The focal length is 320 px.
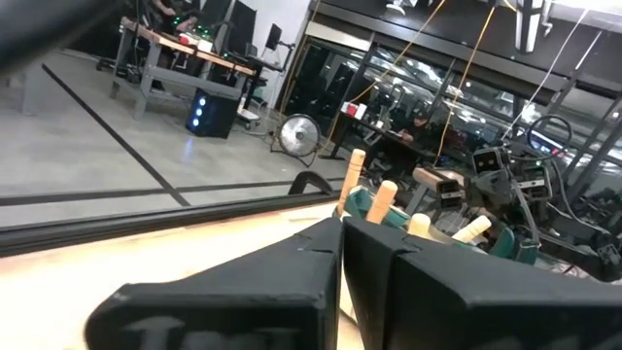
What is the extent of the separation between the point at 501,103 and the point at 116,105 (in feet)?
16.44

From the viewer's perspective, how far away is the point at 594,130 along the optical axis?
3.96m

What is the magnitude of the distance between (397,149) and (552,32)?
250.5 cm

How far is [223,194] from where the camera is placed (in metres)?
2.40

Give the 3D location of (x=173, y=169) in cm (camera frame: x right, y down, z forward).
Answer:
(-108.0, -6.6, 243.3)

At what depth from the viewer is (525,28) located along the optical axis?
2948mm

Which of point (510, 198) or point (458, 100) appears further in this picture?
point (458, 100)

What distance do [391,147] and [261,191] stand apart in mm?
2616

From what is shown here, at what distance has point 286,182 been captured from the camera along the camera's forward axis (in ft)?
10.61

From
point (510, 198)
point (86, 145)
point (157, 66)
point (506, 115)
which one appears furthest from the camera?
point (506, 115)

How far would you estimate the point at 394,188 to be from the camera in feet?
1.09

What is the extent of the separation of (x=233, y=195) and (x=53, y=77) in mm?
2448

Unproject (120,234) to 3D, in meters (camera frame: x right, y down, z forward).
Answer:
(-0.224, 0.066, 0.364)

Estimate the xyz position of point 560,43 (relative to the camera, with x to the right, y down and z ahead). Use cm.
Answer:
(326.3, -178.0, 410.8)

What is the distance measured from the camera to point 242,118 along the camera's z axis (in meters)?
4.48

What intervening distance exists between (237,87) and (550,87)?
415.2 cm

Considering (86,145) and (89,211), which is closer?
(89,211)

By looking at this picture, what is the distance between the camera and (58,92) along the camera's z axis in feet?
9.28

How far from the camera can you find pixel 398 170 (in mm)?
4672

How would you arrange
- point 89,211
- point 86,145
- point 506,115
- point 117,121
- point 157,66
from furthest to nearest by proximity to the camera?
point 506,115 → point 157,66 → point 117,121 → point 86,145 → point 89,211

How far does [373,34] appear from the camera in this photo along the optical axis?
17.657 ft

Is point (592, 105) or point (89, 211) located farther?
point (592, 105)

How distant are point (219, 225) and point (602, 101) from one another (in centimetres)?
521.4
